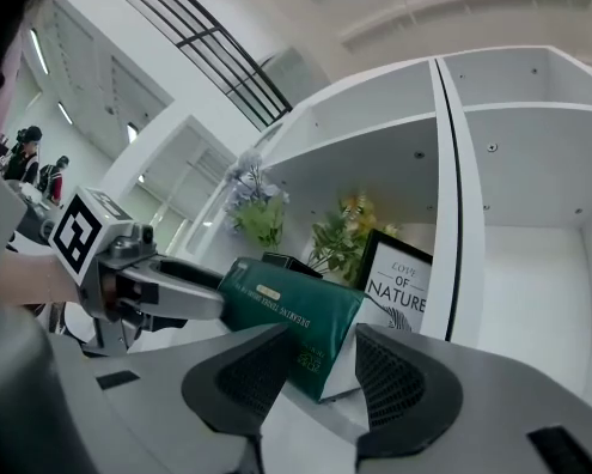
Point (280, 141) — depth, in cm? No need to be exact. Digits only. 49
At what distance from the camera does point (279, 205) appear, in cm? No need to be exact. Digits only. 36
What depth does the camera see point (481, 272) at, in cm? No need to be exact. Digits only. 7
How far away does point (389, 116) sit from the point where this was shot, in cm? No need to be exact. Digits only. 44
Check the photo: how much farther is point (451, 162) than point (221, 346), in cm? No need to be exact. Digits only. 4
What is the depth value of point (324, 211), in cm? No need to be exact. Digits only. 50
